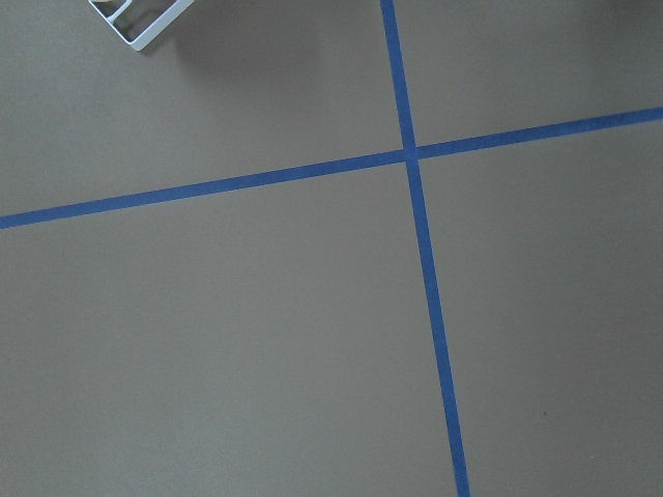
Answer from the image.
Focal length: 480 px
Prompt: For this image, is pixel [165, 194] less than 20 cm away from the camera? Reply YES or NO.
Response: NO

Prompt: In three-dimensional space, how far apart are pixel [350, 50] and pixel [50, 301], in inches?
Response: My estimate is 13.0 in.

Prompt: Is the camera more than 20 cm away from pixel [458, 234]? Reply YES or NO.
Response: YES

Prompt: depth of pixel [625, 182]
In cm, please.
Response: I'd say 37.9 cm.

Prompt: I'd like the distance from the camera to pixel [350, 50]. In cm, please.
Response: Depth: 39.0 cm.

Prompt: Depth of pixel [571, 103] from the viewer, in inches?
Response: I'd estimate 15.0 in.

